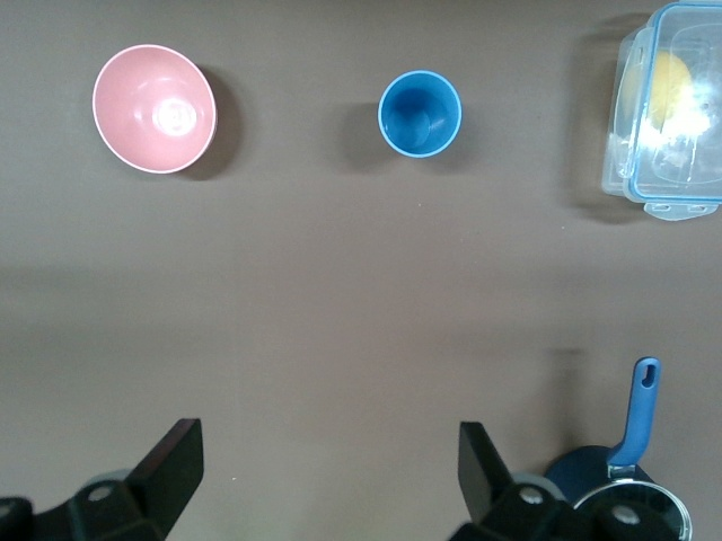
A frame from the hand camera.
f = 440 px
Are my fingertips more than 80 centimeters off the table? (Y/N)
N
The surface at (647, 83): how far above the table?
roughly 7.0 centimeters
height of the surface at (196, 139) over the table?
roughly 1.9 centimeters
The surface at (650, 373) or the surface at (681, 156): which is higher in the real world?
the surface at (650, 373)
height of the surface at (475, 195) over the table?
roughly 0.0 centimeters
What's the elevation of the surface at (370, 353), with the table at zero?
roughly 0.0 centimeters
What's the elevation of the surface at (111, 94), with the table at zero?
roughly 3.9 centimeters
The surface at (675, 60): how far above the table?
roughly 4.3 centimeters
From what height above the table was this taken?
roughly 56.0 centimeters
